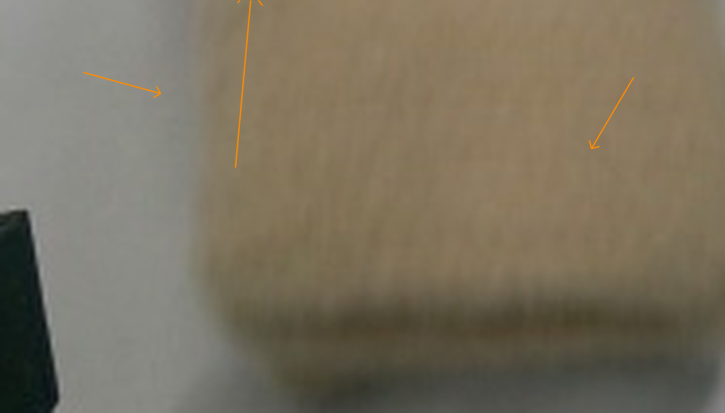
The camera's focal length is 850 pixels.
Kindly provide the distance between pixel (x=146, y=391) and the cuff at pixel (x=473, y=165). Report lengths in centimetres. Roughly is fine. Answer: Looks like 6 centimeters.
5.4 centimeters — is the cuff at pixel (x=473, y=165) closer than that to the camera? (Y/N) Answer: N
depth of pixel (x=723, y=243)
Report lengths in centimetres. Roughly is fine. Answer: Maybe 11 centimeters.
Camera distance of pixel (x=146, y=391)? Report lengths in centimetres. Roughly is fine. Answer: 13 centimeters.
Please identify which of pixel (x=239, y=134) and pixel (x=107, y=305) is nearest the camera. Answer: The closer one is pixel (x=239, y=134).
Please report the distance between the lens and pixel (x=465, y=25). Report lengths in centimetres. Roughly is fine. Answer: Maybe 12 centimeters.
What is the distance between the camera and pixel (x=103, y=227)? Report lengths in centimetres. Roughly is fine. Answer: It's 14 centimeters away.
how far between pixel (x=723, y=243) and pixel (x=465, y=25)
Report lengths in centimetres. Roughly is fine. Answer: The distance is about 5 centimeters.
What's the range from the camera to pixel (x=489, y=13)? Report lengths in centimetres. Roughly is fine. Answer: That's 12 centimeters.
